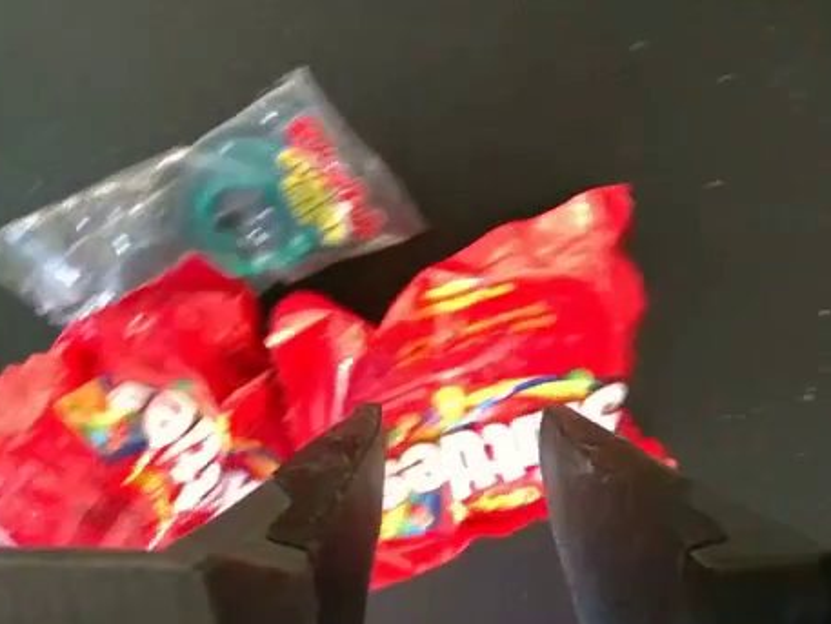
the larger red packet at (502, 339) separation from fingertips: 19 mm
